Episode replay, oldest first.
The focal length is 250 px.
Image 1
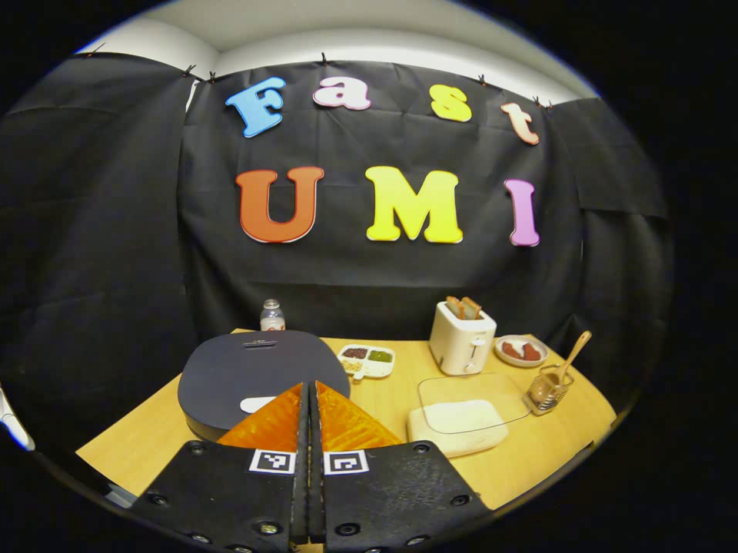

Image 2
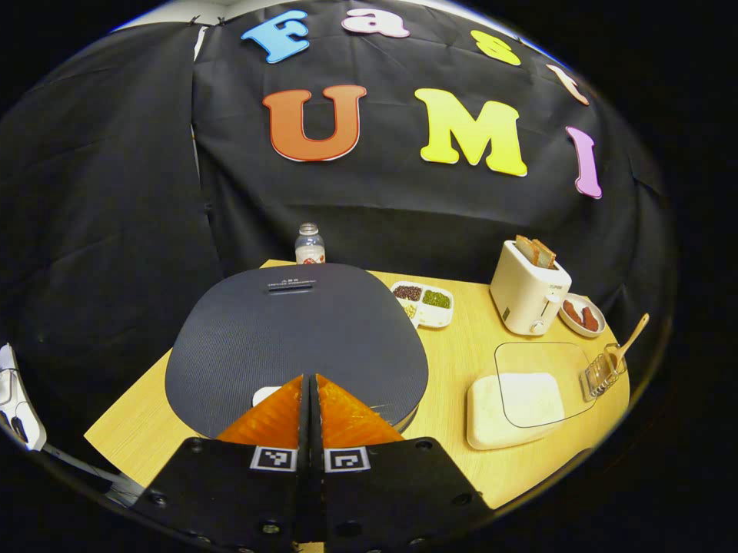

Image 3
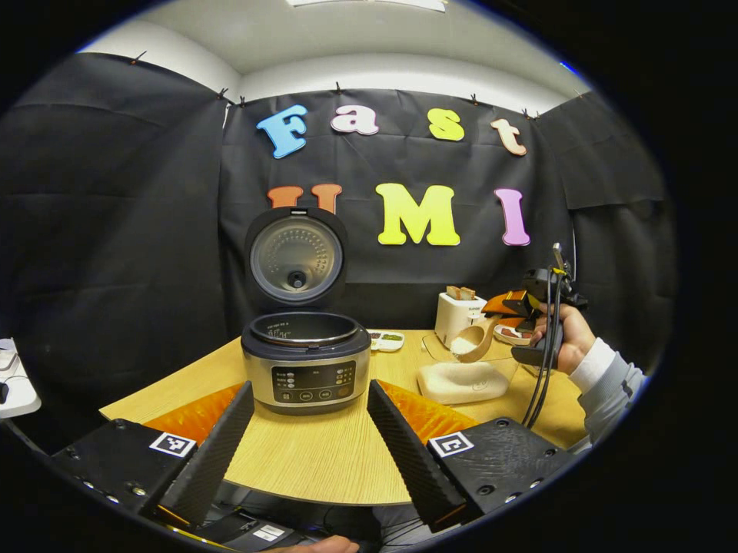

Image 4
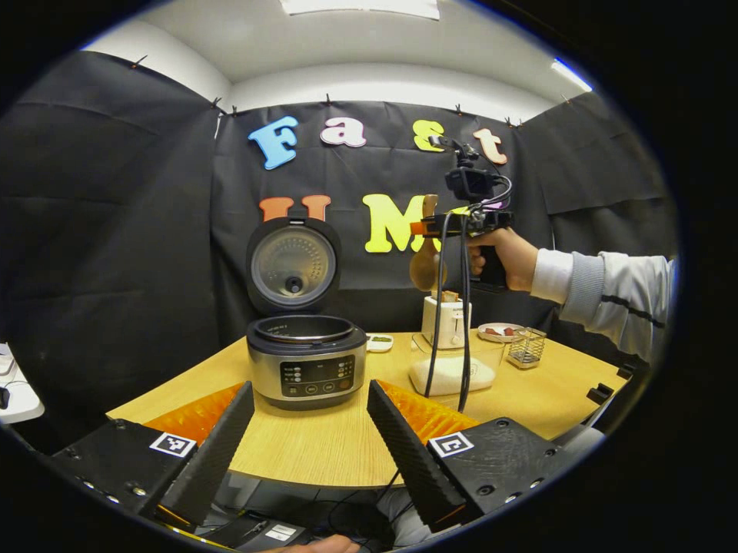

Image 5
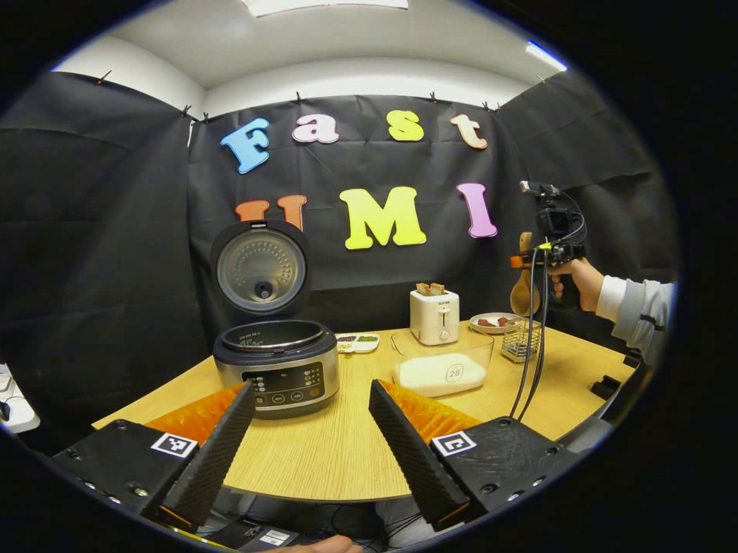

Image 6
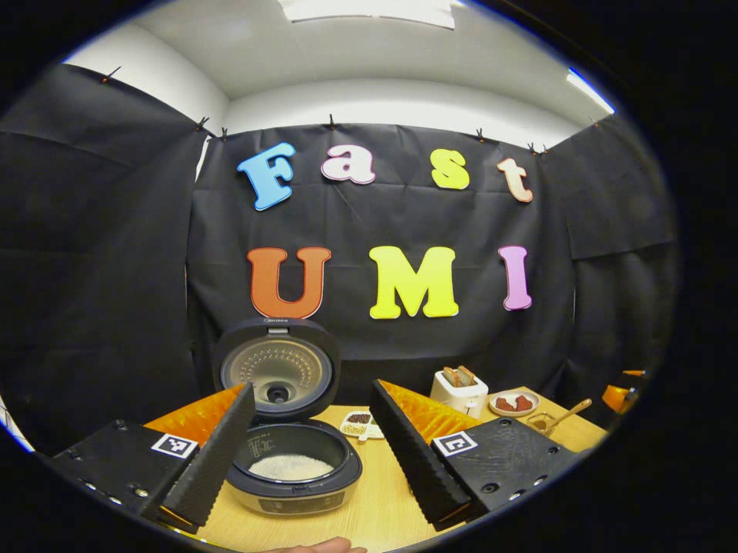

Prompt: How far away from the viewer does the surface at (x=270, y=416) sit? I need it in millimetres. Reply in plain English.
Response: 334 millimeters, roughly.

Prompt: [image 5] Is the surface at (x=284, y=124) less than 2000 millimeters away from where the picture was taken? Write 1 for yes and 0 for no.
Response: 1

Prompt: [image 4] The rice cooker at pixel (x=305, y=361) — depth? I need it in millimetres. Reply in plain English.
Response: 337 millimeters, roughly.

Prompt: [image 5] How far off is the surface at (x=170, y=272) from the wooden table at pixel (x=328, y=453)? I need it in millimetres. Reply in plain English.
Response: I get 1001 millimeters.

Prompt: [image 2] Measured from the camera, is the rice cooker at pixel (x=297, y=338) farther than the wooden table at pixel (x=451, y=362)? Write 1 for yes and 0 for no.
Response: 0

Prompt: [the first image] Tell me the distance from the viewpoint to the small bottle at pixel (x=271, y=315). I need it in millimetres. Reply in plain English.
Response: Approximately 530 millimeters.

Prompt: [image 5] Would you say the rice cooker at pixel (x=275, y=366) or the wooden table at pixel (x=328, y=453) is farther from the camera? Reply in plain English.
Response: I'd go with the rice cooker.

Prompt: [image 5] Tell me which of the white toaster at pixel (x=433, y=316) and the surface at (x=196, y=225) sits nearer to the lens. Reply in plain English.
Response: The white toaster at pixel (x=433, y=316) is the nearer one.

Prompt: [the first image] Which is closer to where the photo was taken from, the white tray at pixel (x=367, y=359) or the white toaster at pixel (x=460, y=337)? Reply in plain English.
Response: The white toaster, it seems.

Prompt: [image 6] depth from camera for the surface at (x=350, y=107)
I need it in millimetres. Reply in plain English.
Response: Estimated at 1128 millimeters.

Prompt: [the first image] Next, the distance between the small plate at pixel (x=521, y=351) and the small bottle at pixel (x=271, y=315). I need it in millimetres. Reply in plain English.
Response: Just about 726 millimeters.

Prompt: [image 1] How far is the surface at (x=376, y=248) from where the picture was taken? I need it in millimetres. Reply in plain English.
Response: Looks like 824 millimeters.

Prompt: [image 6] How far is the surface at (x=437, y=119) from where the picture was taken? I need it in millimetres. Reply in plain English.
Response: The surface at (x=437, y=119) sits about 1131 millimeters away.

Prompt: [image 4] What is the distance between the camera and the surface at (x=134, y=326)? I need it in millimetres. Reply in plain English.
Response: Looks like 551 millimeters.

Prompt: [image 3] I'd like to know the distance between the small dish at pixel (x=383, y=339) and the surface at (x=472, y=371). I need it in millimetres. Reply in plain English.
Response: 356 millimeters or so.

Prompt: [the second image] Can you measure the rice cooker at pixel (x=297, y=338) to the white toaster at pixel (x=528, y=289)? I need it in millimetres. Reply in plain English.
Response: approx 422 millimeters

